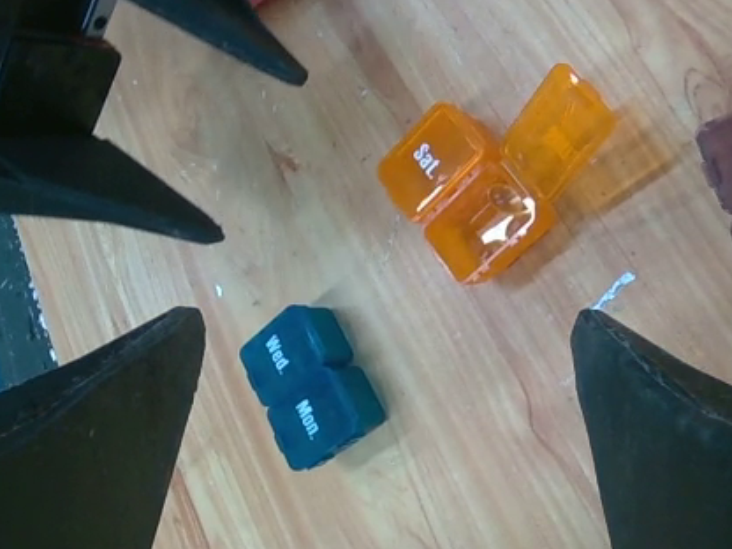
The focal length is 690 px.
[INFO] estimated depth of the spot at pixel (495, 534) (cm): 24.9
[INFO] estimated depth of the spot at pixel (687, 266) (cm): 21.1
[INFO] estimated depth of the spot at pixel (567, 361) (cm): 23.4
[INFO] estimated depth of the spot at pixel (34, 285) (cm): 43.2
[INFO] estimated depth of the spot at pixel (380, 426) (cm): 27.9
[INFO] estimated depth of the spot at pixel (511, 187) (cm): 22.6
